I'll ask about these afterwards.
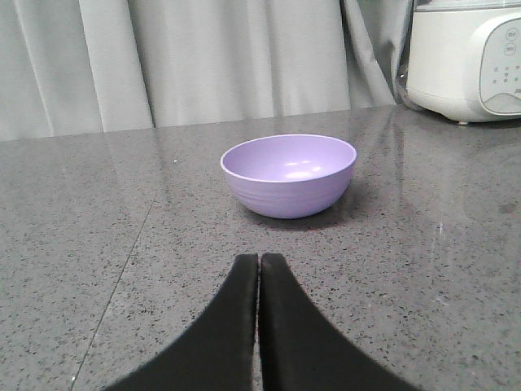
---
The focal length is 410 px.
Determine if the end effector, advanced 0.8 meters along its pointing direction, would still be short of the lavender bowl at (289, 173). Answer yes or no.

No

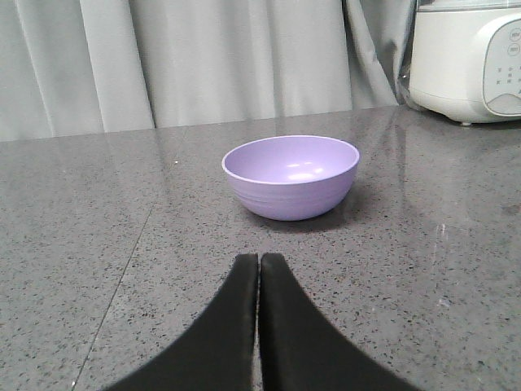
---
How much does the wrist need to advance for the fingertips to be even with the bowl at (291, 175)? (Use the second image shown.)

The bowl at (291, 175) is 0.320 meters ahead.

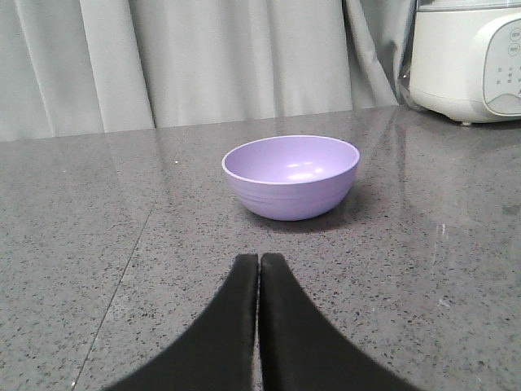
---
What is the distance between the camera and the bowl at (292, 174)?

About 0.449 meters from the camera.

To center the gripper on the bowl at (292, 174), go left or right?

Easy: right.

